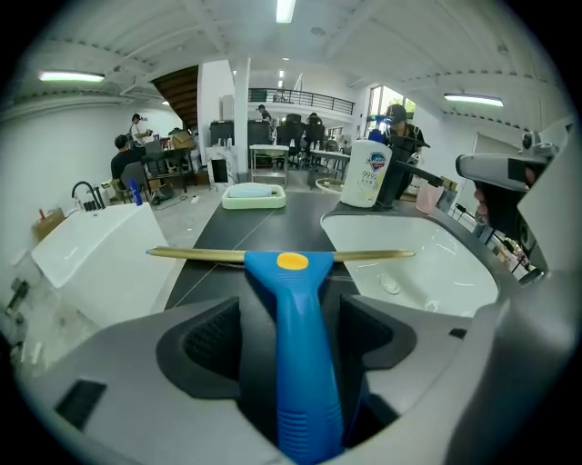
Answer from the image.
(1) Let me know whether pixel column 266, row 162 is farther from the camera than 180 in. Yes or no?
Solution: no
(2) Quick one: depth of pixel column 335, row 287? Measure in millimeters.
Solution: 139 mm
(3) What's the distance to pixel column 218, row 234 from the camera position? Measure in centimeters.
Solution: 19.5 cm
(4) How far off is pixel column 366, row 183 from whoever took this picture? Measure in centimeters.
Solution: 27.1 cm
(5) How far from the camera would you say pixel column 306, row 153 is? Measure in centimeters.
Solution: 311.7 cm
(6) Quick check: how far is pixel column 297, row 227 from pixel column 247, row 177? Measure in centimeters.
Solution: 314.4 cm
